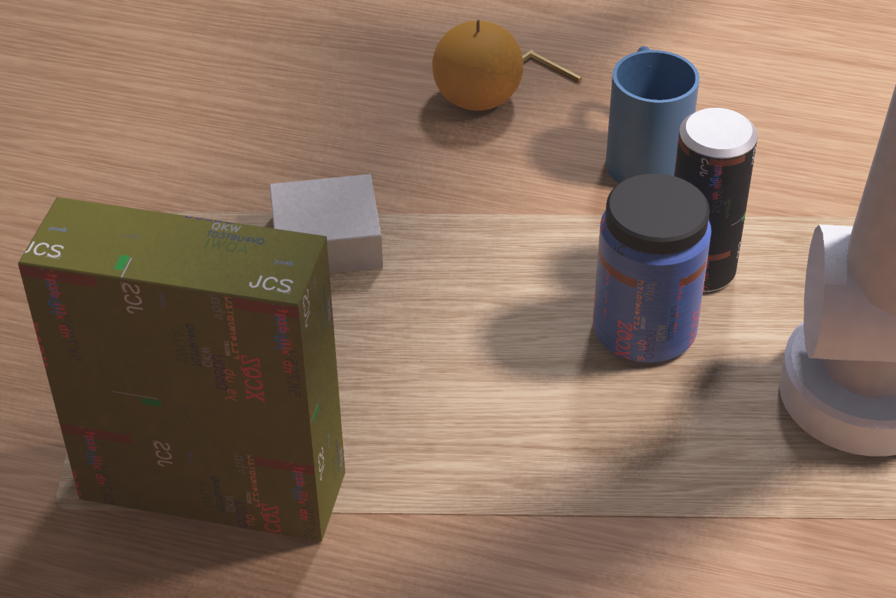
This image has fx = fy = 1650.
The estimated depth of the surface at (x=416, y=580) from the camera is 102.6 cm.
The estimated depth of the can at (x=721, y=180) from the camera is 112.5 cm.
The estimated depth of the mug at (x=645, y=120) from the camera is 123.8 cm.
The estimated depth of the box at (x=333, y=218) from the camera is 121.5 cm.
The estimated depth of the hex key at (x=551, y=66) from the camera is 139.6 cm.
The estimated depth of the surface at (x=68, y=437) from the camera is 102.7 cm.
